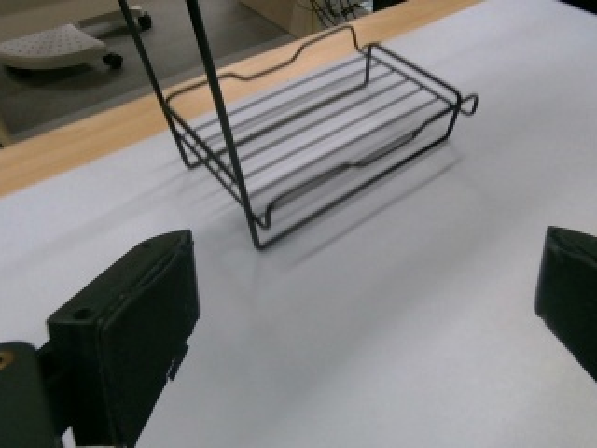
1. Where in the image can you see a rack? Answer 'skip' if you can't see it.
column 321, row 131
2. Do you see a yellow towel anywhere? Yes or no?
No.
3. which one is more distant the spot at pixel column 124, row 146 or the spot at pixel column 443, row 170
The spot at pixel column 124, row 146.
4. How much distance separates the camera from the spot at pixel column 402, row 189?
30.6 cm.
